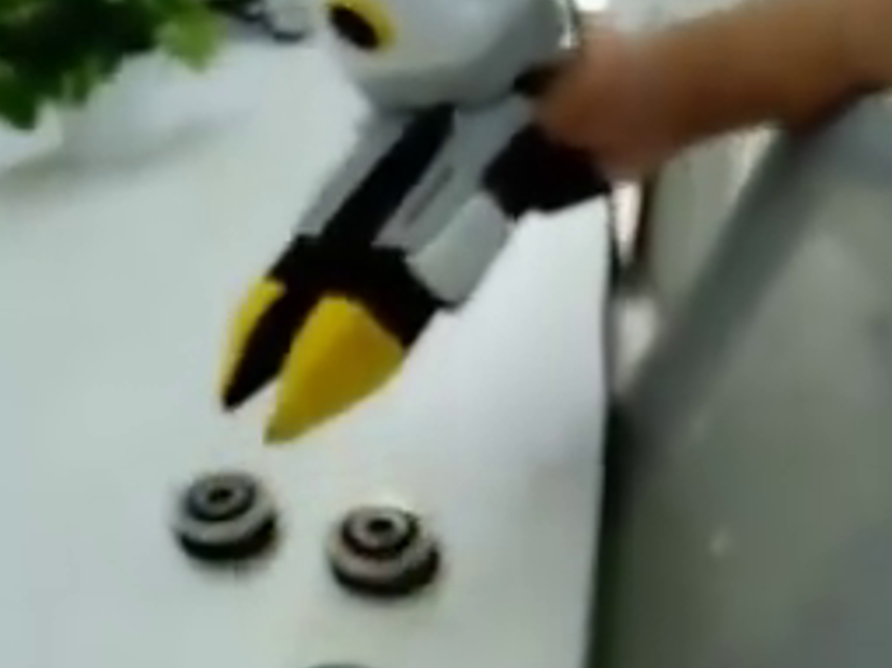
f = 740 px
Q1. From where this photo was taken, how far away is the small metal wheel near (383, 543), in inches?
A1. 10.7 in

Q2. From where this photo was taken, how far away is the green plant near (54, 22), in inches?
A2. 28.3 in

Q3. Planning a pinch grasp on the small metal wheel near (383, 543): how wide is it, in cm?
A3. 4.0 cm

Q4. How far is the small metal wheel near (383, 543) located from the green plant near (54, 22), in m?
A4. 0.737 m

